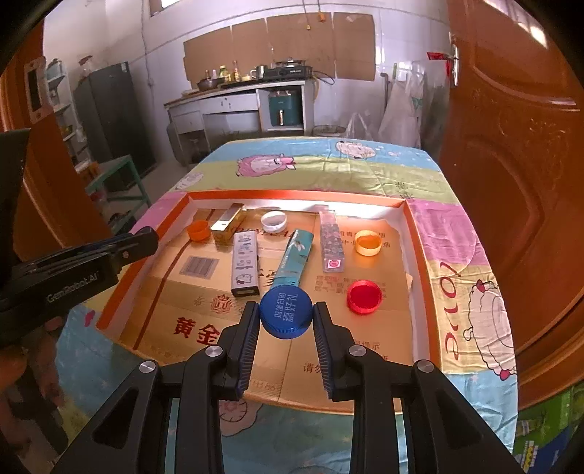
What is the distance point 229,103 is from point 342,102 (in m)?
0.929

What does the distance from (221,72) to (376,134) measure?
4.935 ft

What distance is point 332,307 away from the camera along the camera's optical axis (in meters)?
0.188

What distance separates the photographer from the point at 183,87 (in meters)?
1.724

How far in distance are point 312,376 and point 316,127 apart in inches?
76.76

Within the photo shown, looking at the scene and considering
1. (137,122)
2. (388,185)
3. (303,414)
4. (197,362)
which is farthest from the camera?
(137,122)

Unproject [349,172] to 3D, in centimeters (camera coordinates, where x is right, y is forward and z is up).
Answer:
(10.7, 36.5, 13.4)

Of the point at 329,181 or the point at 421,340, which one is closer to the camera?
the point at 421,340

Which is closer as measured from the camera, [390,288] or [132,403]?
[132,403]

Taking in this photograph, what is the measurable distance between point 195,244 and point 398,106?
1.367 metres

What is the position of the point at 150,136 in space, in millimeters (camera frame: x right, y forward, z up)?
(-1718, 2162, 1417)

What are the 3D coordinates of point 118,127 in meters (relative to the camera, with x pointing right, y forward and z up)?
(-1.815, 1.621, 1.308)

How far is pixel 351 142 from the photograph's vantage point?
1.552ft

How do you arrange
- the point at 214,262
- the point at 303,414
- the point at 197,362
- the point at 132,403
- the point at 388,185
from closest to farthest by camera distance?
1. the point at 132,403
2. the point at 197,362
3. the point at 303,414
4. the point at 214,262
5. the point at 388,185

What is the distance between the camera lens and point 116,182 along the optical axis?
187.9 cm

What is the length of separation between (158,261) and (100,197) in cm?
195.4

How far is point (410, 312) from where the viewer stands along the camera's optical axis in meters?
0.176

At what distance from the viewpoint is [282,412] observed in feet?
0.436

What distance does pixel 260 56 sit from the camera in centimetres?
142.3

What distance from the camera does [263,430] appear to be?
0.124m

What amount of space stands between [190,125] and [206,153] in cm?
31.0

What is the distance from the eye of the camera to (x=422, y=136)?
115.2 centimetres

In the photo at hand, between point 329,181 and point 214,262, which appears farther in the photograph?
point 329,181
